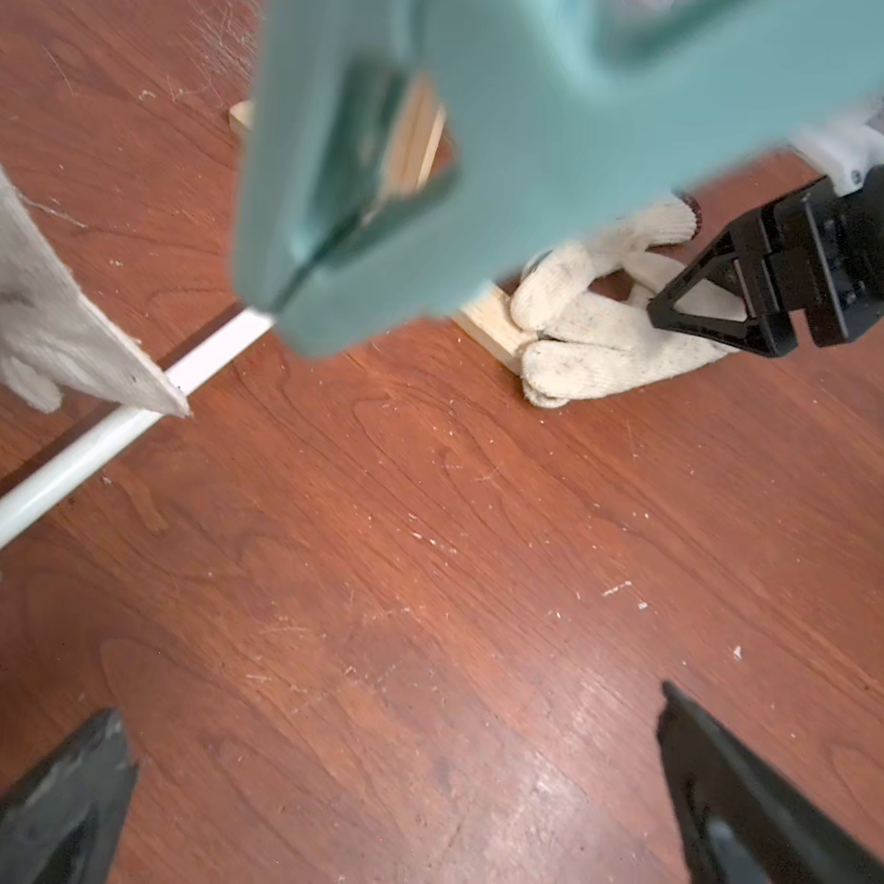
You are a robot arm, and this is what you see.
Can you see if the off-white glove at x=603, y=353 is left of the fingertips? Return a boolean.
False
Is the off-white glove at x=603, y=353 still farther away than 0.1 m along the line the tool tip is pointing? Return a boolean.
True
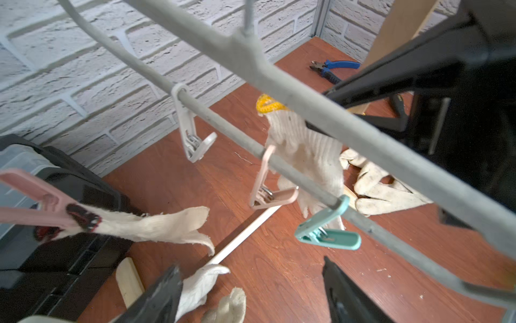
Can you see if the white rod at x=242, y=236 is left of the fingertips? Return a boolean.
True
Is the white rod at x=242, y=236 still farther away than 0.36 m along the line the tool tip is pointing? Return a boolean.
False
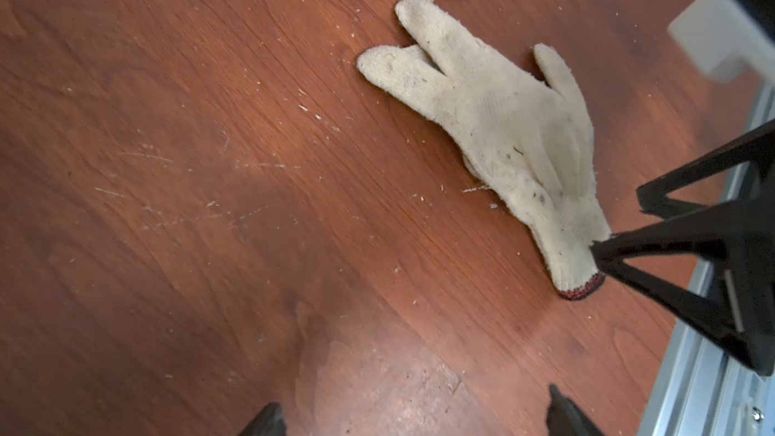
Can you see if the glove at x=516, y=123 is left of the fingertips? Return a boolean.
False
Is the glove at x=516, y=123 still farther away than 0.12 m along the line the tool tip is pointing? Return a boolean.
True
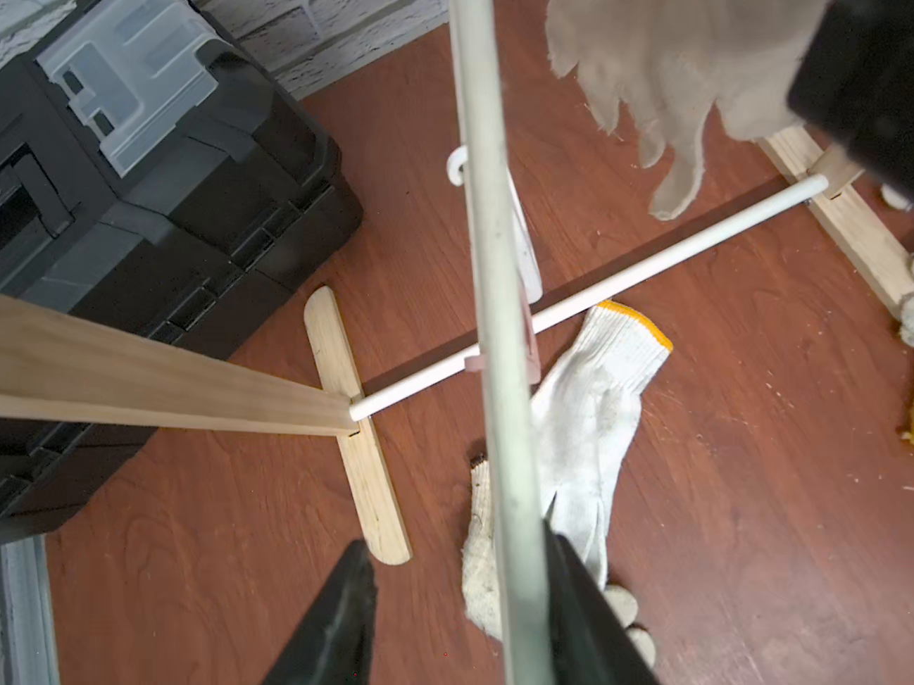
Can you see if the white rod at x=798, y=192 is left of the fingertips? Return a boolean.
False
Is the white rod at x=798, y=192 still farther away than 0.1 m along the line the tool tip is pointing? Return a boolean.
True
